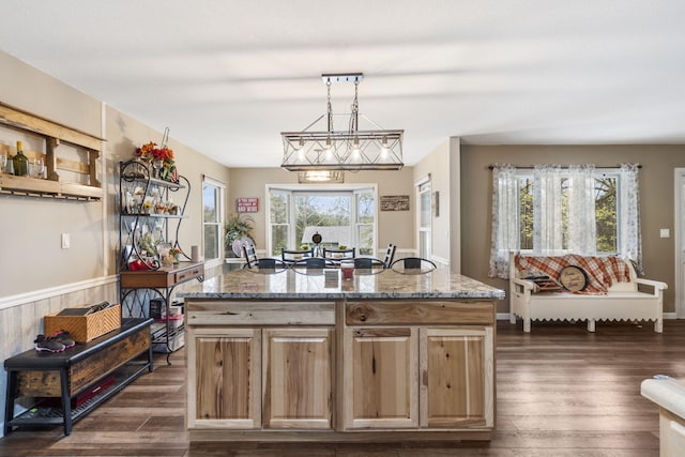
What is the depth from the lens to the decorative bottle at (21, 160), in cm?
247.7
